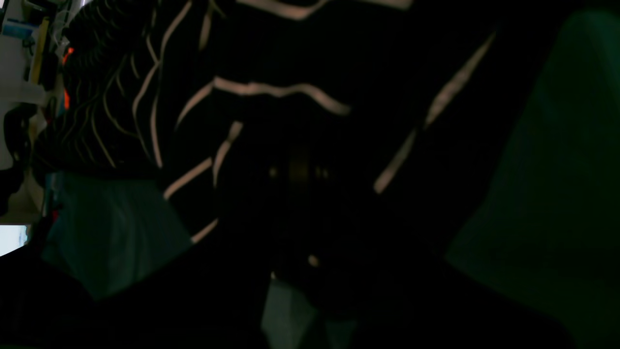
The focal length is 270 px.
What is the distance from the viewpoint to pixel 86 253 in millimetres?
339

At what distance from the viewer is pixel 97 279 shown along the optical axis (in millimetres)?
315

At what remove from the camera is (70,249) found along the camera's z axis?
378 mm

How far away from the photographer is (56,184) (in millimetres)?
439

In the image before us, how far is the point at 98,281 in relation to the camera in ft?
1.025

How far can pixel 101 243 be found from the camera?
0.310m

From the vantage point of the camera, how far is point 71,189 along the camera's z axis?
0.389 metres

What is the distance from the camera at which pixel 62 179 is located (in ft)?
1.380
